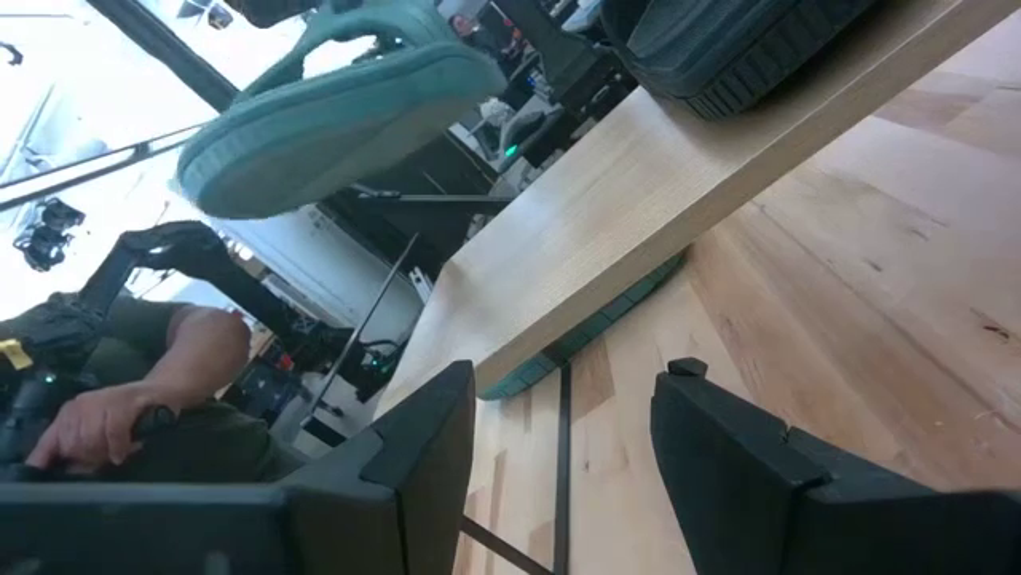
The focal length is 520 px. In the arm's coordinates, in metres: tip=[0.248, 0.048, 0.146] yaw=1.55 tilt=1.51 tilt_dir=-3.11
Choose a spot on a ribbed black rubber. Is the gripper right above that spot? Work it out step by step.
Ribbed black rubber: at (710, 50)
Where the gripper would land: below the picture
Error right in the picture ≈ 0.089 m
Error up in the picture ≈ 0.124 m
Picture right, in the arm's axes = (cos(yaw), sin(yaw)) = (cos(1.55), sin(1.55)) = (0.021, 1.000)
Picture up, in the arm's axes = (-sin(yaw), cos(yaw)) = (-1.000, 0.021)
Move = error right × picture right + error up × picture up = 0.089 × (0.021, 1.000) + 0.124 × (-1.000, 0.021) = (-0.122, 0.092) m
Goal = tip + move = (0.248, 0.048) + (-0.122, 0.092) = (0.126, 0.140) m
Distance to move = √((-0.122)² + 0.092²) = 0.153 m
Lined up (within 0.02 m)? 0.153 ≥ 0.02, so no
